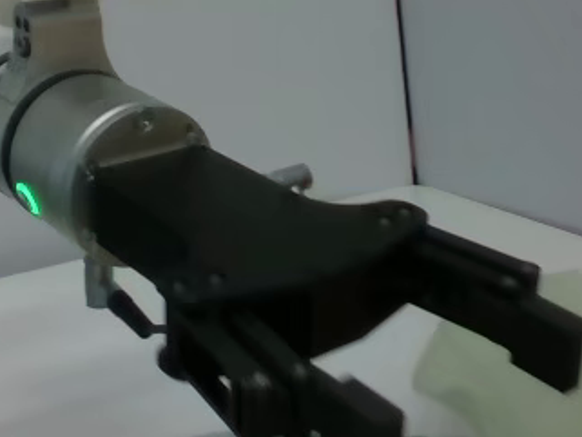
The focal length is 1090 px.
<question>Camera-to-point at (198, 403) range?
[A] 1035 mm
[B] 590 mm</question>
<answer>B</answer>
<question>which of the point at (562, 100) and the point at (454, 381) does the camera see from farther away
[A] the point at (562, 100)
[B] the point at (454, 381)</question>
<answer>A</answer>
<question>What's the camera depth reading for the point at (501, 374)?
[A] 514 mm
[B] 2246 mm
[C] 1074 mm
[D] 246 mm</question>
<answer>A</answer>
<question>What depth does the camera see the point at (17, 316) at?
[A] 762 mm
[B] 456 mm
[C] 272 mm
[D] 163 mm</question>
<answer>A</answer>
<question>How far is the point at (198, 403) away from the point at (17, 316)?
[A] 224 mm
[B] 126 mm
[C] 397 mm
[D] 71 mm</question>
<answer>A</answer>
<question>Camera-wise, the point at (258, 436) or the point at (0, 392), which is closer?
[A] the point at (0, 392)
[B] the point at (258, 436)</question>
<answer>B</answer>
<question>What is the true 3D distance from the point at (258, 436) to the point at (562, 100)?
[A] 2067 mm
[B] 1095 mm
[C] 307 mm
[D] 580 mm</question>
<answer>D</answer>
